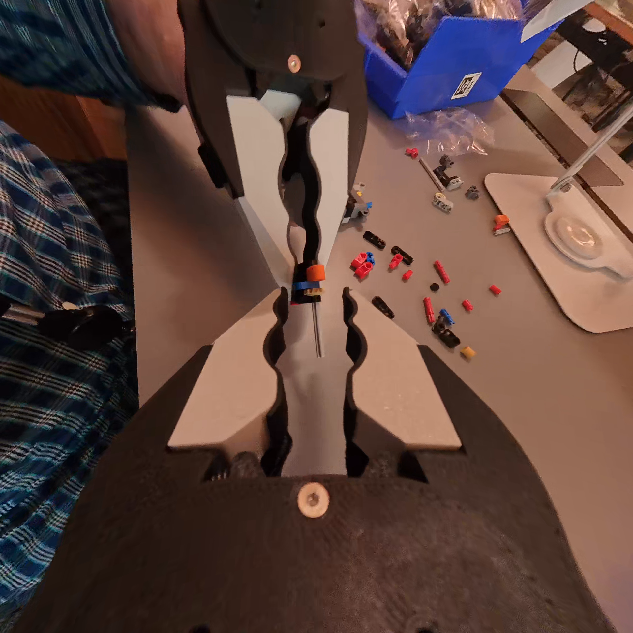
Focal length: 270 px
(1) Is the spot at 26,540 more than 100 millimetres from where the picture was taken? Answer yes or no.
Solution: Yes
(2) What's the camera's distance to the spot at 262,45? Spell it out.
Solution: One hundred fourteen millimetres
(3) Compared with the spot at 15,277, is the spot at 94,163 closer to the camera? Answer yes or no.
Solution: No
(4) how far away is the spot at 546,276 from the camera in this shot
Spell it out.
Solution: Two hundred eighty-two millimetres
